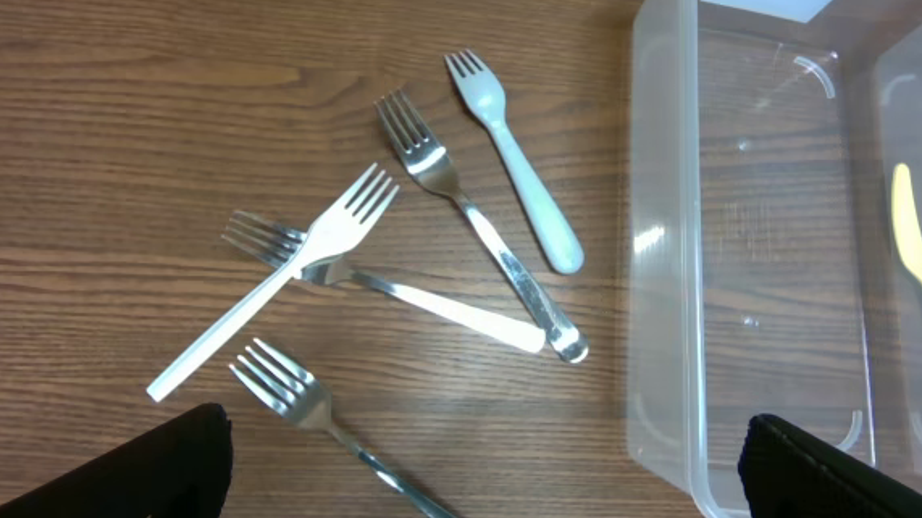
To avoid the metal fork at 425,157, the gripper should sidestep right.
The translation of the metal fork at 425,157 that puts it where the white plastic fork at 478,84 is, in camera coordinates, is 3.2 cm to the right, 4.8 cm up and 1.3 cm forward.
